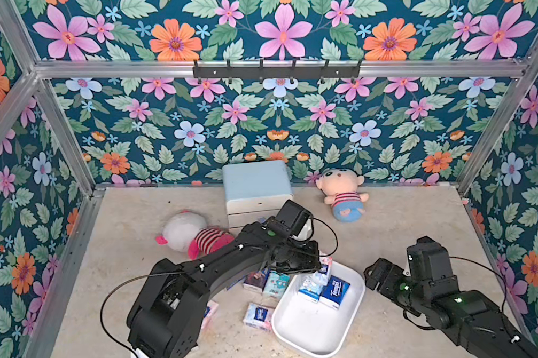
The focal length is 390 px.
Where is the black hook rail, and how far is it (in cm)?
(228, 72), 93.9 cm
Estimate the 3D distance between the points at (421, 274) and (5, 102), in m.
0.919
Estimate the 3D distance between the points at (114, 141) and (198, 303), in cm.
77.1
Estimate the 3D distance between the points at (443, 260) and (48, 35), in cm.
95.7
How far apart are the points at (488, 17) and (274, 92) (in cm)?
50.5
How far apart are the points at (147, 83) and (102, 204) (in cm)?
40.5
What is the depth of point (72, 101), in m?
1.036
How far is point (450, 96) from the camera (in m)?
1.027
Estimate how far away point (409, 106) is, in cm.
105.6
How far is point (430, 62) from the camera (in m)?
0.949
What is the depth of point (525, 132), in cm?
99.1
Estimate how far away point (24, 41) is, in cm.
89.3
